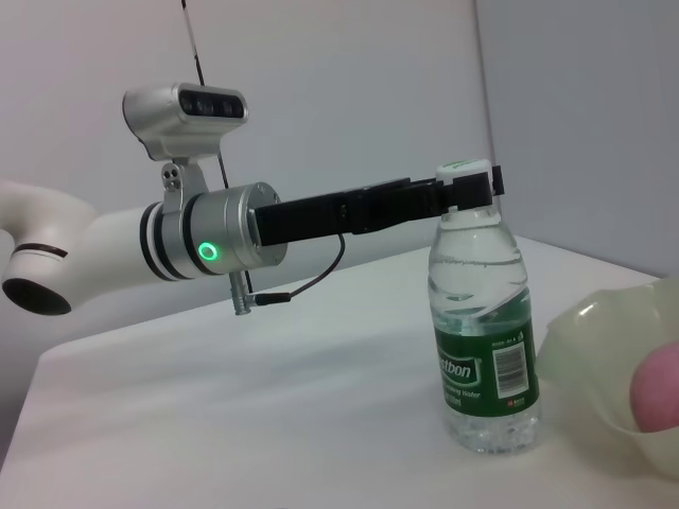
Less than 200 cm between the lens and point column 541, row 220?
yep

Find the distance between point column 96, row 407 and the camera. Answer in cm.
55.6 cm

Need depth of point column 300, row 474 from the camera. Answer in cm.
40.9 cm

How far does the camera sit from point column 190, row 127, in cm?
40.3 cm

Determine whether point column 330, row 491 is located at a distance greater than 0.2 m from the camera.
yep

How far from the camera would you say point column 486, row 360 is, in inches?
14.7 in

